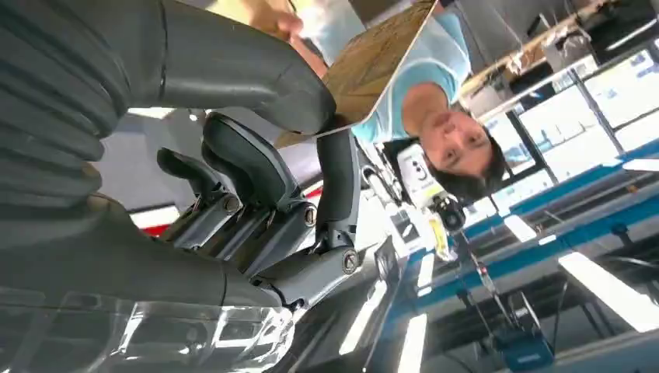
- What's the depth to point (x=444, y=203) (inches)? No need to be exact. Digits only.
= 84
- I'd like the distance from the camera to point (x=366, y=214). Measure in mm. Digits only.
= 7357
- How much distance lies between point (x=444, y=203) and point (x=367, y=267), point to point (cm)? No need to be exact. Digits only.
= 548
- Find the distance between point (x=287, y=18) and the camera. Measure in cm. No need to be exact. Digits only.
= 50
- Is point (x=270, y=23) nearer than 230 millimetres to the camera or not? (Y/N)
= N
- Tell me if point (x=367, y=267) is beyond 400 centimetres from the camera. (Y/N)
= Y
